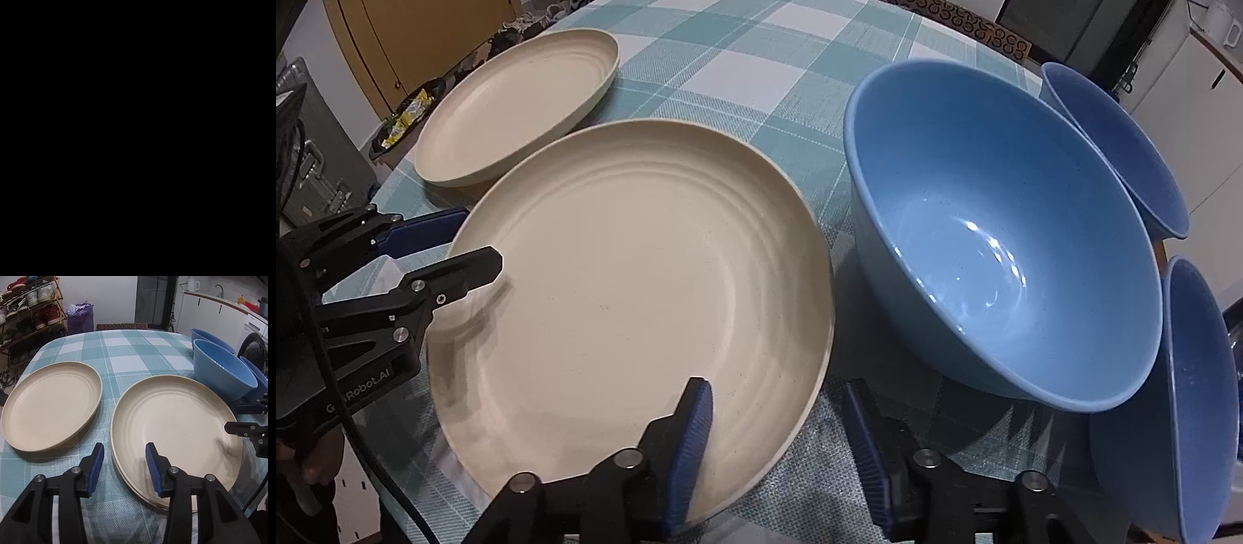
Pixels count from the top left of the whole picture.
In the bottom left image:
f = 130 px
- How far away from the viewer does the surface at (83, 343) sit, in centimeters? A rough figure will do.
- approximately 35cm
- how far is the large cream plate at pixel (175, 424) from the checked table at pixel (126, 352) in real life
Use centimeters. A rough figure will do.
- approximately 24cm
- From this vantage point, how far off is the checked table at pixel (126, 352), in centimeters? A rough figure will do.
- approximately 32cm
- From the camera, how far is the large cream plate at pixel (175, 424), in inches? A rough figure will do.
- approximately 7in
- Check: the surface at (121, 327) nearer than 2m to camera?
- yes
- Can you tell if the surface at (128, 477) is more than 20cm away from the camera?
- no
